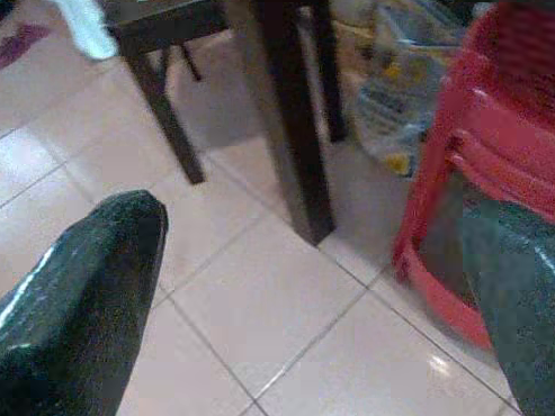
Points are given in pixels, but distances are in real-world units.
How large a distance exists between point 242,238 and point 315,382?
1.066 feet

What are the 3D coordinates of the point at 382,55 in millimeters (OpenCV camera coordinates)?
(186, -271, 803)

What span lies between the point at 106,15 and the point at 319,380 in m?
0.727

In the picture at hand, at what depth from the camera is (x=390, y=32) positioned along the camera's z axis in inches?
29.70

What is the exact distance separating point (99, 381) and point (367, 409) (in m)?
0.743

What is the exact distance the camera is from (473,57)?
18.49 inches

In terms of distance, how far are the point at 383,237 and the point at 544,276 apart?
840mm

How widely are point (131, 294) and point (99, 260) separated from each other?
12mm

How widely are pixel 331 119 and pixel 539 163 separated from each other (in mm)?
629

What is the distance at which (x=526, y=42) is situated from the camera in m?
0.456

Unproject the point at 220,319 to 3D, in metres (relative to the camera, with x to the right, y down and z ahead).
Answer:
(-0.107, 0.210, 0.871)

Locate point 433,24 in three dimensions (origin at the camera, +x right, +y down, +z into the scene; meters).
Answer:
(0.257, -0.303, 0.740)

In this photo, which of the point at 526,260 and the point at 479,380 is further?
the point at 479,380

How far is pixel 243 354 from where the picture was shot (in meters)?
0.824

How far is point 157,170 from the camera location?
1.127m

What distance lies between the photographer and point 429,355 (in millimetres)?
756

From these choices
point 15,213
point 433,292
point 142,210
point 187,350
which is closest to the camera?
point 142,210

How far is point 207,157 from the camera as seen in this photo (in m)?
1.112

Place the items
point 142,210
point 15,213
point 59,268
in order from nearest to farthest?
point 59,268 < point 142,210 < point 15,213

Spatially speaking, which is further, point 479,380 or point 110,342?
point 479,380

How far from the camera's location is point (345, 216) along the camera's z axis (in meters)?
0.936

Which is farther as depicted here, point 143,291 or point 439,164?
point 439,164

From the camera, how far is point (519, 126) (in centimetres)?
41.9
